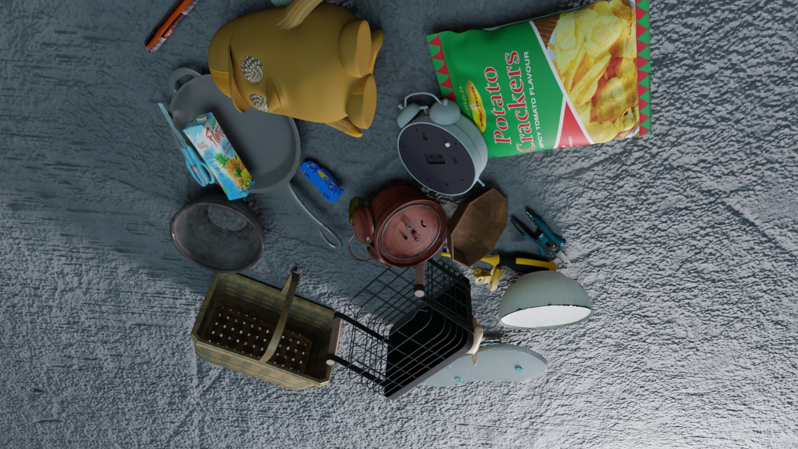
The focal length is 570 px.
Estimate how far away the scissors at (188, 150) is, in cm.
81.6
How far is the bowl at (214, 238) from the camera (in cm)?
91.3
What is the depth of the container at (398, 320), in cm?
96.2
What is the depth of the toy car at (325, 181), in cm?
87.4
